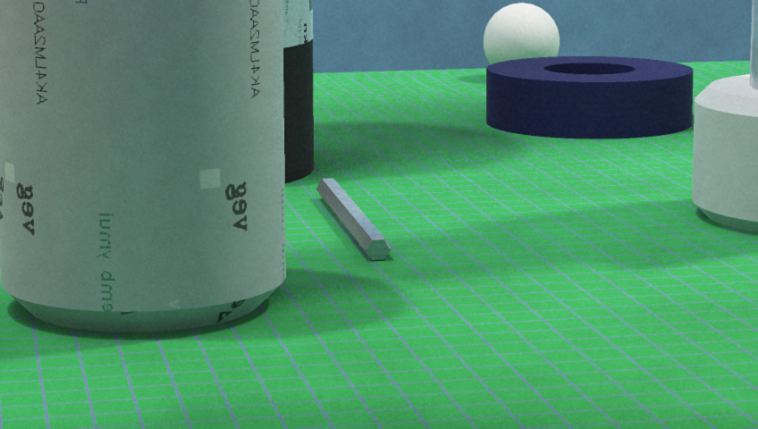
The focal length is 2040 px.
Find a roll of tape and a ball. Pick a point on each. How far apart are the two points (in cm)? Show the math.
Roll of tape: at (590, 98), depth: about 67.5 cm
Ball: at (520, 34), depth: about 80.7 cm
Offset across the image: about 3.6 cm
Depth offset = 80.7 - 67.5 = 13.2 cm
Distance = sqrt(offset across the image^2 + depth offset^2) = sqrt(3.6^2 + 13.2^2) = 13.7 cm
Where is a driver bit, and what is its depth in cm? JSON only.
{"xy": [354, 220], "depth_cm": 51.9}
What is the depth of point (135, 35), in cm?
41.3
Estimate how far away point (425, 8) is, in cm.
118.0
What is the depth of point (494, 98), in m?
0.699
